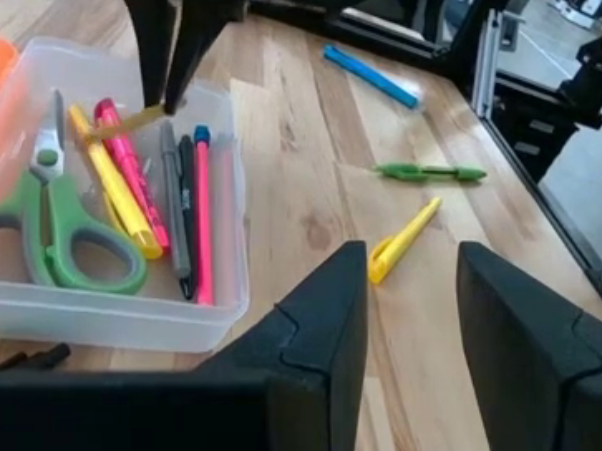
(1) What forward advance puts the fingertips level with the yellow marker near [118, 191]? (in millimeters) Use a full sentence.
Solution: Moving straight along its axis, the tool tip reaches the level of the yellow marker near [118, 191] after 180 mm.
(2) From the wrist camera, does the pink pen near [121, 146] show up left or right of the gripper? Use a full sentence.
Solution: To bring the tool in line with the pink pen near [121, 146], nudge it left.
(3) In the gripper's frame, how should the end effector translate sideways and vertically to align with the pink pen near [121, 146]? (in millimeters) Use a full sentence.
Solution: To center the pink pen near [121, 146] on the tool axis, the gripper moves 164 mm to the left and 40 mm down.
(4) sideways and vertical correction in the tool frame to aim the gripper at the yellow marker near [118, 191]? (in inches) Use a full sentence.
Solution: In the gripper's frame, pointing the fingers straight at the yellow marker near [118, 191] calls for a shift of 5.9 in to the left and 2.1 in down.
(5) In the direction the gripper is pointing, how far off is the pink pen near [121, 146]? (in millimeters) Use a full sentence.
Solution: Moving straight along its axis, the tool tip reaches the level of the pink pen near [121, 146] after 220 mm.
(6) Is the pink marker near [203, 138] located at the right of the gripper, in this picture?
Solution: No
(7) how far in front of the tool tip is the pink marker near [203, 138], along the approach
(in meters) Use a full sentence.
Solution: Depth-wise, along the approach, the pink marker near [203, 138] lies in front of the fingers by 0.270 m.
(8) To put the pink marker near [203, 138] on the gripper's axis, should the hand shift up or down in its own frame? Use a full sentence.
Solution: For pointing at the pink marker near [203, 138], the required vertical shift in gripper coordinates is down.
